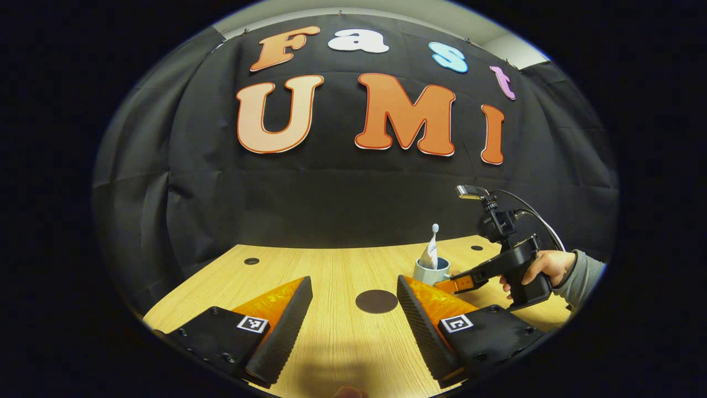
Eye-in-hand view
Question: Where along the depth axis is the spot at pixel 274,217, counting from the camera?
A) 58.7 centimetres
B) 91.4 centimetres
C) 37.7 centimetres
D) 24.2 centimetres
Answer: A

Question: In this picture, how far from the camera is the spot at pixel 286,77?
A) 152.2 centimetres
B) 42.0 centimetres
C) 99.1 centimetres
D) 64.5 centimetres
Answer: B

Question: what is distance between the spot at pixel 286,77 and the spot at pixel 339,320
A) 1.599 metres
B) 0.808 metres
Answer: B

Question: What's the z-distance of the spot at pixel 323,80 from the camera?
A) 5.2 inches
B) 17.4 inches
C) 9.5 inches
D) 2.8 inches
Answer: B

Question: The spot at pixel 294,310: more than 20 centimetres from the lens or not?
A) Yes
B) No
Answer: B

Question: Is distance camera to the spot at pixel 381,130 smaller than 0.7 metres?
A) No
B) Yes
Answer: B

